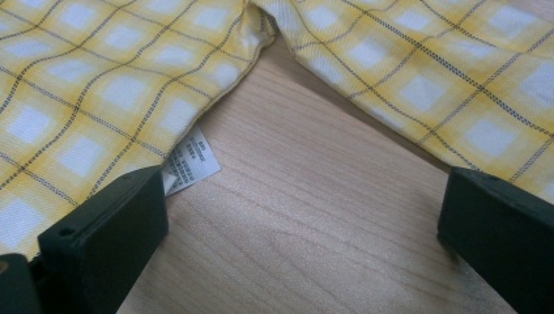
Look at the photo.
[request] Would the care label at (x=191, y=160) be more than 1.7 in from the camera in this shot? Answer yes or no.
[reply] yes
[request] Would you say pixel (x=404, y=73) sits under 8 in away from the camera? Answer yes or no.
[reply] yes
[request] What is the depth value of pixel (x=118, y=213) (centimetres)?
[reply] 6.1 cm
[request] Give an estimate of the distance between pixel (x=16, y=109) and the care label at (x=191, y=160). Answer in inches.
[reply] 3.2 in
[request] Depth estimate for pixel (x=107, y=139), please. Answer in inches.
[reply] 4.4 in
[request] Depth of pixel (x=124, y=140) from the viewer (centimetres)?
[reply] 11.0 cm
